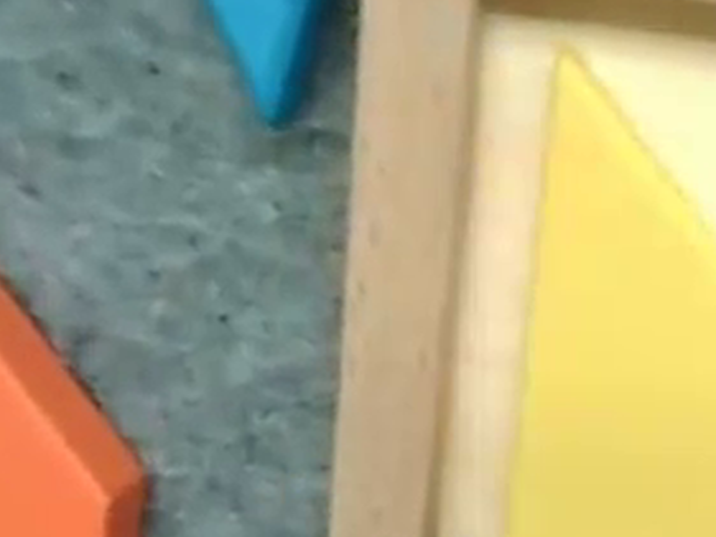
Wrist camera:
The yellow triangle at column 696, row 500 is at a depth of 4 in.
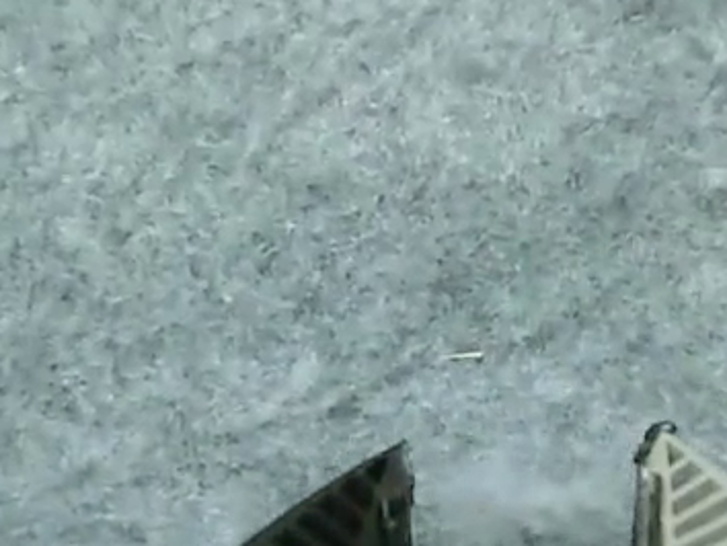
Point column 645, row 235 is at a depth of 5 in.
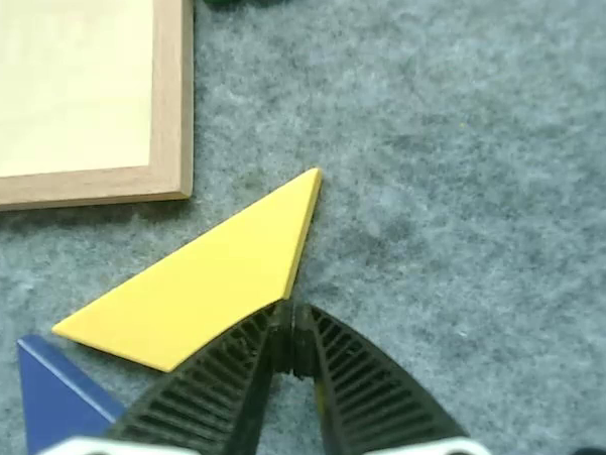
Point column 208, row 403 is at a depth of 4 in.
